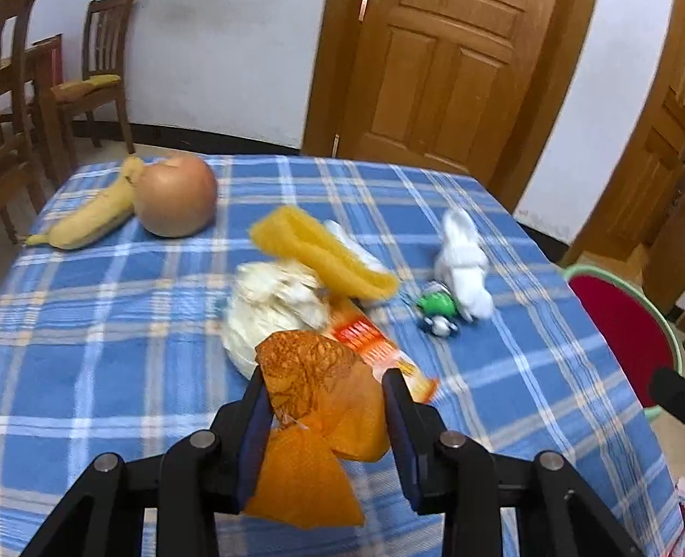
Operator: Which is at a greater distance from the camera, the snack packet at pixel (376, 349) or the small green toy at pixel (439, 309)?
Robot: The small green toy
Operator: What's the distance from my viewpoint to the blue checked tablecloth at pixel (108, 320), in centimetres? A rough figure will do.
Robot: 19 centimetres
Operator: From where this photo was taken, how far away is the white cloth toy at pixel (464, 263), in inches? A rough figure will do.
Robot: 10 inches
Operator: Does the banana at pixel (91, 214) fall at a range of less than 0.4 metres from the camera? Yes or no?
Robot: Yes
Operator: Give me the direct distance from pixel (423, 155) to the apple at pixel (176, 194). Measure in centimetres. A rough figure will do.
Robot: 150 centimetres
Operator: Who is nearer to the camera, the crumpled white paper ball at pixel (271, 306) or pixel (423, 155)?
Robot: The crumpled white paper ball at pixel (271, 306)
